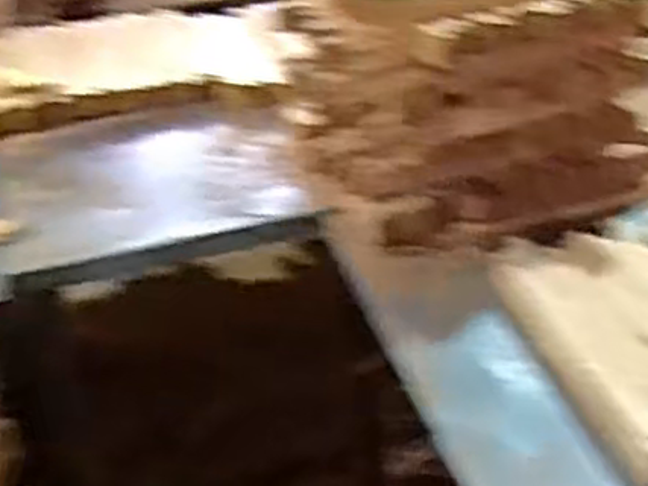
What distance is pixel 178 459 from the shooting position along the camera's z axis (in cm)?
203.1

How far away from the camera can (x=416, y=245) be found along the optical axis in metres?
1.64

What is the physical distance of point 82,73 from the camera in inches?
93.00

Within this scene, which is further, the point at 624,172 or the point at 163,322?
the point at 163,322

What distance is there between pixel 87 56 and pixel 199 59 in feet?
0.80

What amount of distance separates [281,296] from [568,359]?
0.81 m

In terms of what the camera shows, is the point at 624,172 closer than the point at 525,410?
No

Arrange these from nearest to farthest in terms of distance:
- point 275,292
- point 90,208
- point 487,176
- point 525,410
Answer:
point 525,410
point 487,176
point 90,208
point 275,292

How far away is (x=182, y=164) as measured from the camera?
6.521ft

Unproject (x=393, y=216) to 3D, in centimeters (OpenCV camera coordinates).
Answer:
(11.0, -4.2, 163.1)

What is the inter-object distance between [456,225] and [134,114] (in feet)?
2.91

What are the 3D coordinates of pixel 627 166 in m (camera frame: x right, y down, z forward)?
(0.506, -0.129, 1.695)

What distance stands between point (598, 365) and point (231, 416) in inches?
36.90

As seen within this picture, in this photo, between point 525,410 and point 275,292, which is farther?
point 275,292

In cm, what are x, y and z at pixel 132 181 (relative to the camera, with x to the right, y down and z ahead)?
(-33.4, -10.8, 192.4)

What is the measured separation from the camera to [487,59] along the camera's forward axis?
5.050 ft

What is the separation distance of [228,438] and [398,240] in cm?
61.7

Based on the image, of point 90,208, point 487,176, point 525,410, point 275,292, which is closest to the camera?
point 525,410

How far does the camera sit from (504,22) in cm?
150.1

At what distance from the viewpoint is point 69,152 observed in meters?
2.10

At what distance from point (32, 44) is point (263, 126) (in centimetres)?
63.2

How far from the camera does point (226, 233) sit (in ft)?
5.90

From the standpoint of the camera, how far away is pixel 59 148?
2.13 meters
